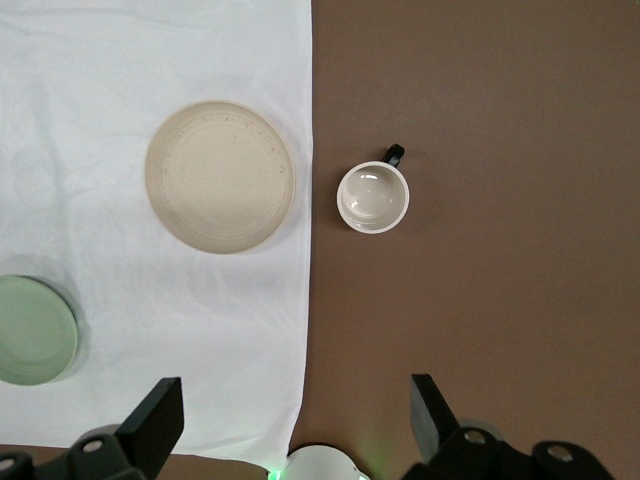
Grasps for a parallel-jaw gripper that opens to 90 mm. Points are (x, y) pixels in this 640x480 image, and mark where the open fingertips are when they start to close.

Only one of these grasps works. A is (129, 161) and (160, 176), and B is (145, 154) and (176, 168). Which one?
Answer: B

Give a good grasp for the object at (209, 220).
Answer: [[272, 166], [303, 160]]

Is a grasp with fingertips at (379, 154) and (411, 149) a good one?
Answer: No

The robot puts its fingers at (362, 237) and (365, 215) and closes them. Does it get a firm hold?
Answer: Yes

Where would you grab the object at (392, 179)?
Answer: [[383, 204], [414, 201]]

